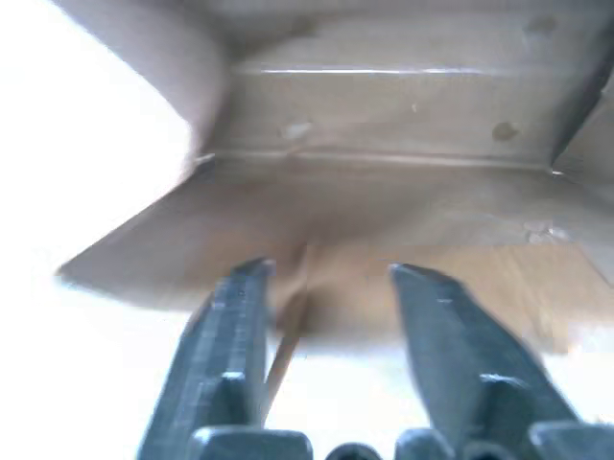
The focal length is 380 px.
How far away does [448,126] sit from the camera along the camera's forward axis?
29.9 cm

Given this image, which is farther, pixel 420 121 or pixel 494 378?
pixel 420 121

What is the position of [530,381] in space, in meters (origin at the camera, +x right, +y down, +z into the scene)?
(0.038, 0.025, 0.062)

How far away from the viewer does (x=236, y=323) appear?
0.226ft

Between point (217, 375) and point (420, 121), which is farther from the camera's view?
point (420, 121)

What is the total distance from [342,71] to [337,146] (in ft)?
0.213

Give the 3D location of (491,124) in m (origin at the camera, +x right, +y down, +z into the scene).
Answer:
(0.146, -0.082, 0.291)

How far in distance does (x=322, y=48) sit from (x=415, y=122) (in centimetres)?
10.2

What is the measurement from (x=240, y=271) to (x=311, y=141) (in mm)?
263

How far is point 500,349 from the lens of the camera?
0.070 m

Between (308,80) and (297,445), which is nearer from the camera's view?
(297,445)

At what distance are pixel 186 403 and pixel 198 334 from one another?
0.039 ft

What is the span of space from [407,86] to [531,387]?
305mm

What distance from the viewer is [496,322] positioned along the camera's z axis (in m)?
0.083

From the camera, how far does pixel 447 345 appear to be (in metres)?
0.070

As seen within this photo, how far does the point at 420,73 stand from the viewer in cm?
31.7

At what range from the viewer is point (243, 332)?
0.225 ft

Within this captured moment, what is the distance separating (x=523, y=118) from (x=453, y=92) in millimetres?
57

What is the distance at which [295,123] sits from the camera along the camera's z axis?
0.324 metres

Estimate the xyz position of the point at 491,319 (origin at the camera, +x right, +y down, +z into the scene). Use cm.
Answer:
(4.1, 1.9, 8.1)

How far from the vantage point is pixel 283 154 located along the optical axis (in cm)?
34.1
